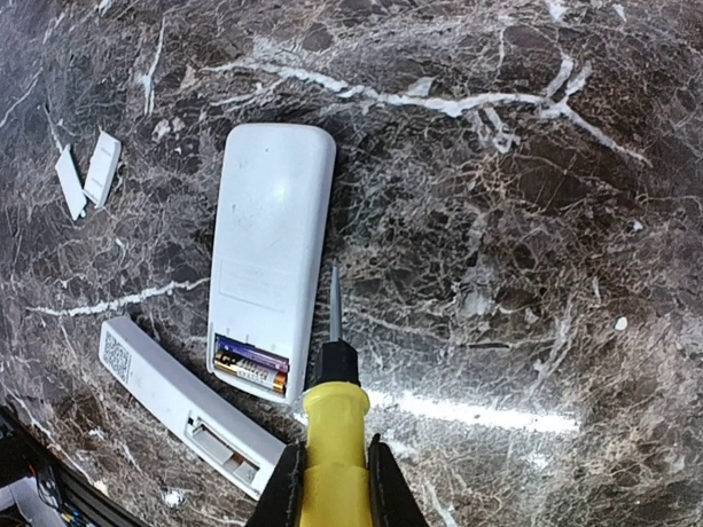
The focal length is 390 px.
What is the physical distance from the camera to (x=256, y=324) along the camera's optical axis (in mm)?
180

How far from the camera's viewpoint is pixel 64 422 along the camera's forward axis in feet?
0.99

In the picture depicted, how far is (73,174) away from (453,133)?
274mm

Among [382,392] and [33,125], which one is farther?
[33,125]

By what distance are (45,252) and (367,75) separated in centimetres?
31.4

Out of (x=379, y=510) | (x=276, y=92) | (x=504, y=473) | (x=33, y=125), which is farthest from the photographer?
(x=33, y=125)

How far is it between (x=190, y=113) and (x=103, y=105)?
98 millimetres

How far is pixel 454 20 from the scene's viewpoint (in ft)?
0.49

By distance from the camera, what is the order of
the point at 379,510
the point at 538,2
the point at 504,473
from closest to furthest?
1. the point at 379,510
2. the point at 538,2
3. the point at 504,473

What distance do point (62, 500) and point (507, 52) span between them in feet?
1.97

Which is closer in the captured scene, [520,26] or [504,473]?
[520,26]

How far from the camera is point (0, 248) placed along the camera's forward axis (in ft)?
1.07

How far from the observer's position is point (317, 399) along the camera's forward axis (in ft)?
0.34

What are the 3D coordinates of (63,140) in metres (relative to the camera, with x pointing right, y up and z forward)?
(-0.240, 0.104, 0.256)

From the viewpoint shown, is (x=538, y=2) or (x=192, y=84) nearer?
(x=538, y=2)

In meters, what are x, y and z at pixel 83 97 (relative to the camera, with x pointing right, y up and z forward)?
(-0.213, 0.133, 0.243)

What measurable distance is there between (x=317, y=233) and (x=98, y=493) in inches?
14.77

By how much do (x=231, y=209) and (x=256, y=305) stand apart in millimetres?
47

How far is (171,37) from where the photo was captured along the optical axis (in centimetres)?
20.5

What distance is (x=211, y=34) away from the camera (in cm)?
19.3

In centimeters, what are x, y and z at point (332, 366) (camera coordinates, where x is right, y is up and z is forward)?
(-0.6, -3.0, 11.2)

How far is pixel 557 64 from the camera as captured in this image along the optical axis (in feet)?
0.45

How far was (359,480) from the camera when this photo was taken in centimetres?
7.4
